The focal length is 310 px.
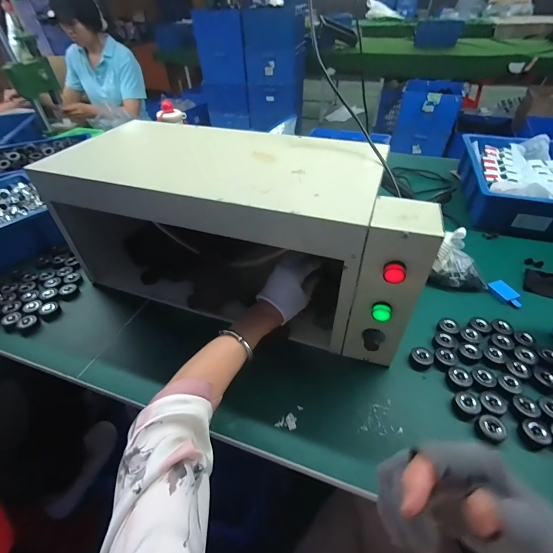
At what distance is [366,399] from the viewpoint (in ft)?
1.680

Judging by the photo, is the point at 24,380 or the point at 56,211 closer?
the point at 56,211

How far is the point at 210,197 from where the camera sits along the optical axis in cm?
44.3

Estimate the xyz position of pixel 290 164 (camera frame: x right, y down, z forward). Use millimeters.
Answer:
(24, -190, 523)

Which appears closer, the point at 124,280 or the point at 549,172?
the point at 124,280

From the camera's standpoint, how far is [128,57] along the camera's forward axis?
150.1 cm

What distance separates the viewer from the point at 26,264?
75.2 centimetres

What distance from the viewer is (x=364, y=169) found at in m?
0.496

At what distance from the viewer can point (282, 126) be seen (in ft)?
3.403

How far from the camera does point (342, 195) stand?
17.53 inches

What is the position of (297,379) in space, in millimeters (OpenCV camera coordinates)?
(38, 183, 548)

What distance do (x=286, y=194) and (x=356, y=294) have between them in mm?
181

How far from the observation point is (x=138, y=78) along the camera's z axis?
155.2 cm

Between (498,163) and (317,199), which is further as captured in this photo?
(498,163)

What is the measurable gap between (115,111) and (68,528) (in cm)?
149.6

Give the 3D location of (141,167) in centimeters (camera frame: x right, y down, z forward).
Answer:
(-23.3, -18.8, 53.4)

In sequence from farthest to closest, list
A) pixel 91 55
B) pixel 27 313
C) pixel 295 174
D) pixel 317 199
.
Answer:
pixel 91 55 > pixel 27 313 > pixel 295 174 > pixel 317 199

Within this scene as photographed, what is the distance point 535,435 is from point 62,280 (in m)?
0.933

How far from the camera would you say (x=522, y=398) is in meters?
0.487

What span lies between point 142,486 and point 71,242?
0.539 meters

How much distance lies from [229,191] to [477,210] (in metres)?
0.721

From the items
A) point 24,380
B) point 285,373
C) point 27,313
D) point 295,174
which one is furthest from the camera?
point 24,380

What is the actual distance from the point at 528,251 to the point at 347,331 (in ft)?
1.952
